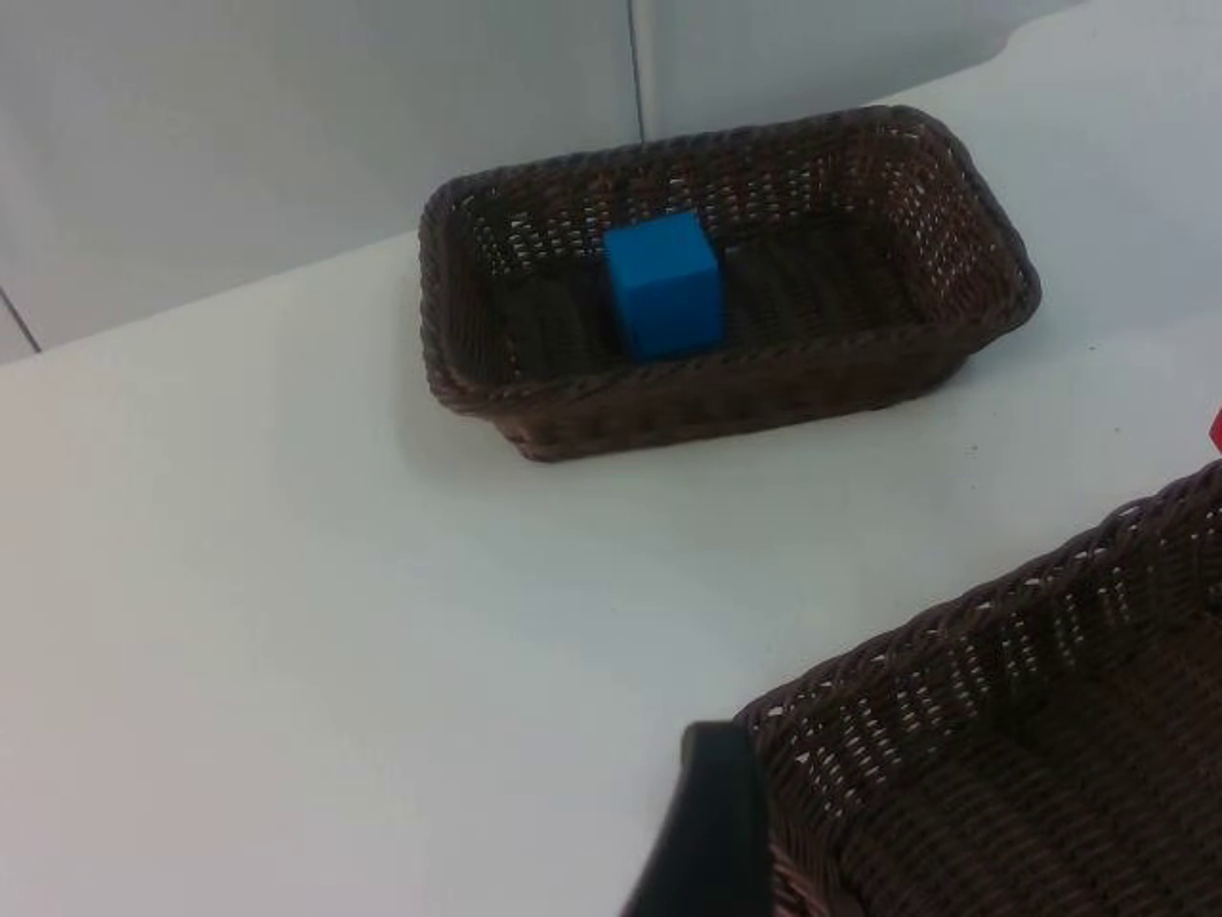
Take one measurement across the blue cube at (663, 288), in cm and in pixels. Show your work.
True span ≈ 5.5 cm
Endpoints: (614, 299), (720, 276)
Span in the image = √((720 − 614)² + (299 − 276)²) = 108 px
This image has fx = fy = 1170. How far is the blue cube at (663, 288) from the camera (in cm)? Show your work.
Depth = focal length × true span / span in the image = 1170 × 5.5 / 108 = 59.6 cm
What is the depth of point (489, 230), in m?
0.662
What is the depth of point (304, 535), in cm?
58.6
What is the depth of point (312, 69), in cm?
65.5
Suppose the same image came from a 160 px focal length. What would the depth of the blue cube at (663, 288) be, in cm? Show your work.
Depth = focal length × true span / span in the image = 160 × 5.5 / 108 = 8.1 cm
